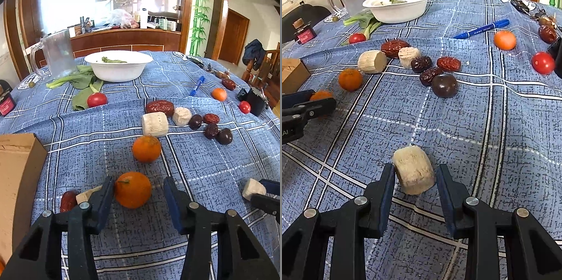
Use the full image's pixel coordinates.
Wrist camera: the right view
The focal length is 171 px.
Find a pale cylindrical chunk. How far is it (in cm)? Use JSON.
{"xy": [413, 176], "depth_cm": 10.5}
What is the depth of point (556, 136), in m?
0.120
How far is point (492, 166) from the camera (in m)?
0.126
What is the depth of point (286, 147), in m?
0.192
